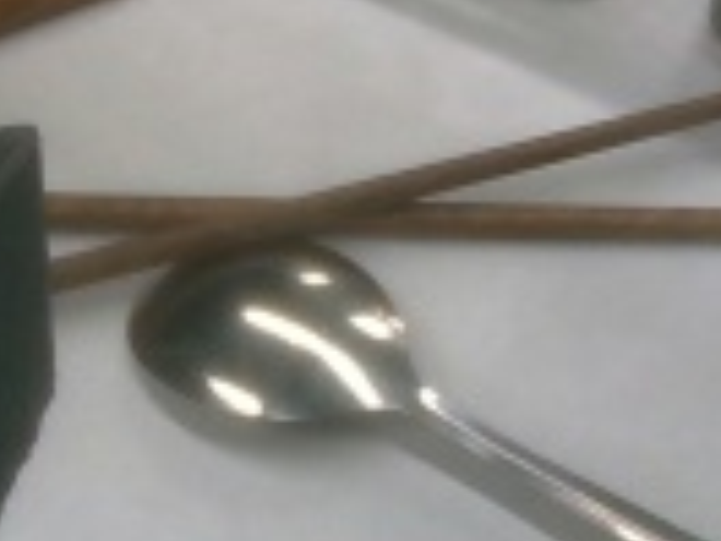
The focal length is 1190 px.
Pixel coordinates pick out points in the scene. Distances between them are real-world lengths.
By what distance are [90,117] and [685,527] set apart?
136 millimetres

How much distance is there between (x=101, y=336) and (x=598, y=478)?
8.6 centimetres

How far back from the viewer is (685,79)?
234 mm

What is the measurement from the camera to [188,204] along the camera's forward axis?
0.720 feet

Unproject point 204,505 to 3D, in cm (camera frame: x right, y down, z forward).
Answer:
(-2.4, 3.6, 18.9)

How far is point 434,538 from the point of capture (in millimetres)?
184

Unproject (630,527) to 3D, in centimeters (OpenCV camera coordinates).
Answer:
(4.0, 3.7, 18.3)

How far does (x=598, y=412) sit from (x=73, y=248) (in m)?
0.098

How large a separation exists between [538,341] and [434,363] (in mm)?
18

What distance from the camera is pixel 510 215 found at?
0.702 feet

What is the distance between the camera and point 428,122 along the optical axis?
0.763ft

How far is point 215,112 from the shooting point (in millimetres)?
238

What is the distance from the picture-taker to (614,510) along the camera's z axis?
184 millimetres

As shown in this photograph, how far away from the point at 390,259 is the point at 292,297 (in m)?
0.020

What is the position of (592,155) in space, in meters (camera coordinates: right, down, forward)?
(0.044, -0.022, 0.225)

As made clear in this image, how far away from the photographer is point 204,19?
0.255 m

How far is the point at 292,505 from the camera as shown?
0.619ft

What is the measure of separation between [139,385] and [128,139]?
0.185 feet
